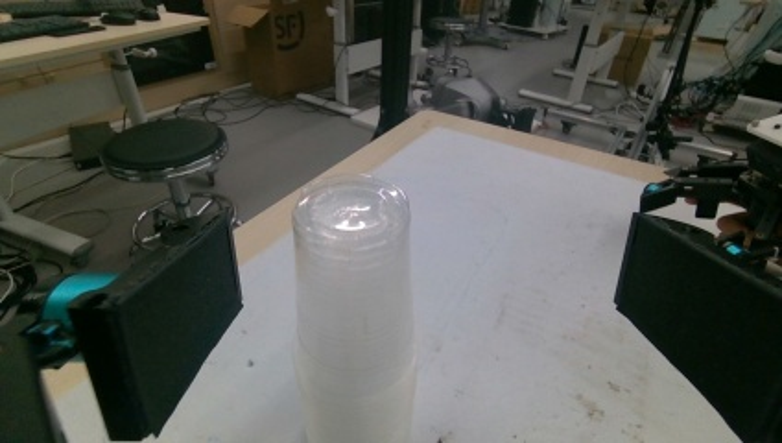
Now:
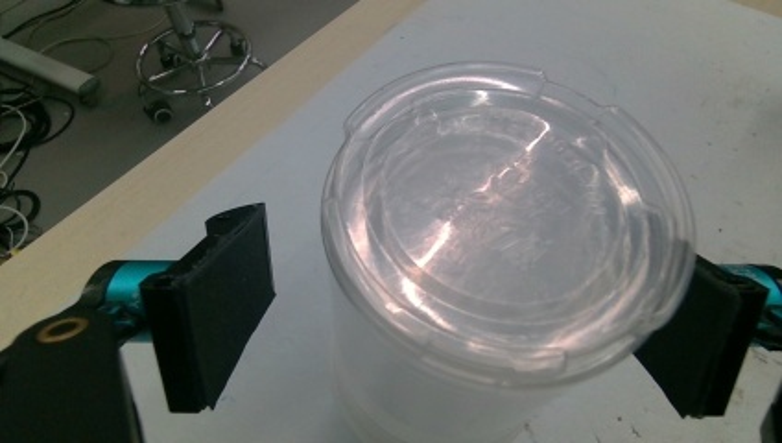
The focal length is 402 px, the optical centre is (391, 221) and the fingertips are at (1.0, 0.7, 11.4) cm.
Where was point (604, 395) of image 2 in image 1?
[502, 420]
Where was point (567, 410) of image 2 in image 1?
[475, 433]
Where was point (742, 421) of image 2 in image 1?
[603, 433]
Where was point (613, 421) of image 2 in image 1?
[510, 438]
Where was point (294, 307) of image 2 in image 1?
[268, 373]
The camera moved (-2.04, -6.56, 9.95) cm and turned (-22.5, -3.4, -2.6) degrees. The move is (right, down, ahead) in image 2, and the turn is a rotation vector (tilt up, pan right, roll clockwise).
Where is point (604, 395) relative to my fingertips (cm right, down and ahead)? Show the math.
In image 1: (502, 420)
Lens distortion: small
Corrected for the turn = (502, 420) rotated by (22.5, 3.4, 2.6) degrees = (510, 254)
Disparity in y = 254 - 395 = -141 px
Pixels from centre = 254 - 221 = 33 px
Depth = (focal length * move down - pixels from centre * move ahead) / disparity = (402 * (-6.56) - 33 * 9.95) / (-141) = (-2637.12 - 328.35) / (-141) = -2965.47 / (-141) = 21.0 cm
Right of the camera ~ 11.2 cm
Down from the camera ~ 9.3 cm
Offset = (right, down, depth) - fingertips = (11.2, 9.3, 21.0) - (1.0, 0.7, 11.4) = (10.2, 8.6, 9.6) cm
Would closing now pinch that exact spot? no
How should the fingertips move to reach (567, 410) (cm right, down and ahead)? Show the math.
In image 1: (475, 433)
Lens distortion: small
Corrected for the turn = (475, 433) rotated by (22.5, 3.4, 2.6) degrees = (484, 263)
Disparity in y = 263 - 410 = -147 px
Pixels from centre = 263 - 221 = 42 px
Depth = (focal length * move down - pixels from centre * move ahead) / disparity = (402 * (-6.56) - 42 * 9.95) / (-147) = (-2637.12 - 417.9) / (-147) = -3055.02 / (-147) = 20.8 cm
Right of the camera ~ 9.2 cm
Down from the camera ~ 9.9 cm
Offset = (right, down, depth) - fingertips = (9.2, 9.9, 20.8) - (1.0, 0.7, 11.4) = (8.2, 9.2, 9.4) cm
Would closing now pinch that exact spot? no
